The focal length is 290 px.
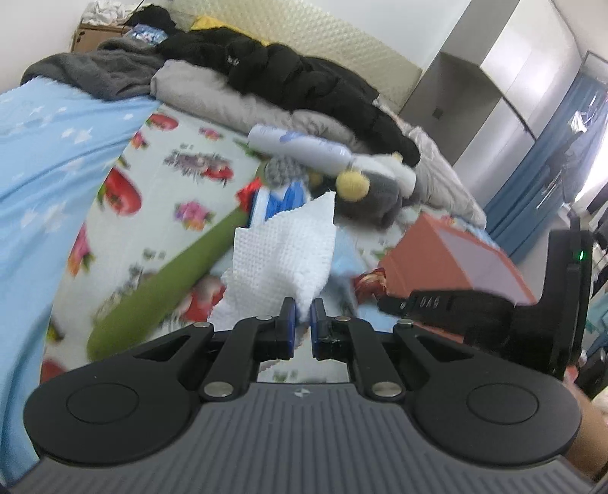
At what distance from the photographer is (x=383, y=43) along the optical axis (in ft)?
5.37

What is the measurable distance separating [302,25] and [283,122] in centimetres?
141.7

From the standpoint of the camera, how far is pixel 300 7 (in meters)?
1.41

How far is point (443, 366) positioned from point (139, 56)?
0.96 meters

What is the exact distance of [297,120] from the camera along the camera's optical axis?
649 millimetres

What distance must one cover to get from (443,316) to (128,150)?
42.5 centimetres

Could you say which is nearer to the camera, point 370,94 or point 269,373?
point 269,373

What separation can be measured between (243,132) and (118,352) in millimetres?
549

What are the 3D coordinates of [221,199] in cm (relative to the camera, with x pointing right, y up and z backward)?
(-12.2, 6.0, -40.8)

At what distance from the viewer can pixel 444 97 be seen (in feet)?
6.43

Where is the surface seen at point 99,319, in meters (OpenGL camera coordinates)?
(-0.163, -0.063, -0.178)

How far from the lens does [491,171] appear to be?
2.00m

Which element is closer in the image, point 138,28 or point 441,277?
point 441,277

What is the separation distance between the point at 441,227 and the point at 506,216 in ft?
7.70

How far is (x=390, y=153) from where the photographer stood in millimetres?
687

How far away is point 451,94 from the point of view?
1933 millimetres

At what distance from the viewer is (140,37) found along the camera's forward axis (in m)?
1.01

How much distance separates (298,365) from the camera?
10.52 inches

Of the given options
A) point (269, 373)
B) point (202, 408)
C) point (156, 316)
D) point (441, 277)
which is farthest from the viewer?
point (441, 277)

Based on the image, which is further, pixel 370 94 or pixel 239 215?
pixel 370 94

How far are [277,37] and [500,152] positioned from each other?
1.94 meters

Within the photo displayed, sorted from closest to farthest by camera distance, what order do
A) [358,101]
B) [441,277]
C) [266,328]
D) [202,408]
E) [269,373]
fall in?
[202,408] → [266,328] → [269,373] → [441,277] → [358,101]

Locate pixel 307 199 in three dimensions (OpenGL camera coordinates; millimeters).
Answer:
(5, 56, -389)
